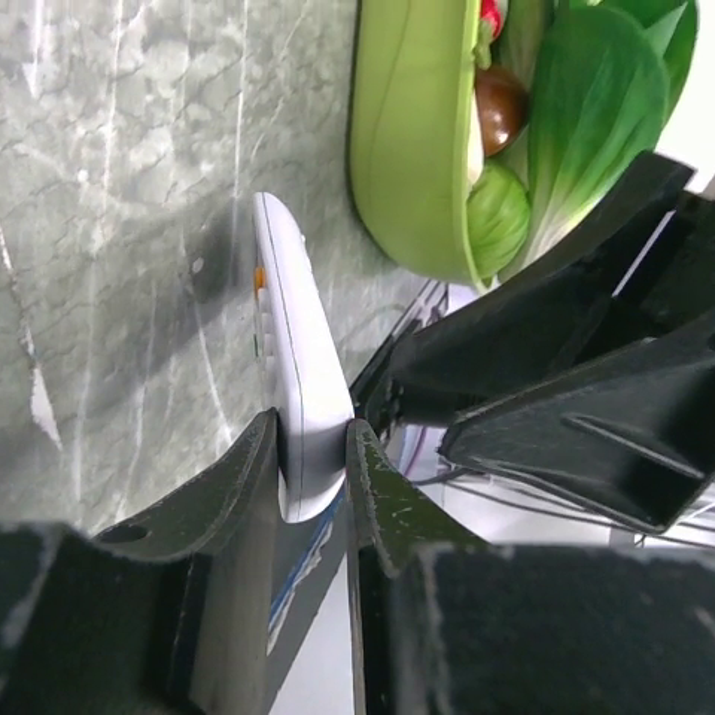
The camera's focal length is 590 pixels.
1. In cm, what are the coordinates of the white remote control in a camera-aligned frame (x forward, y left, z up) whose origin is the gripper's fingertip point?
(-0.9, 0.3, 1.3)
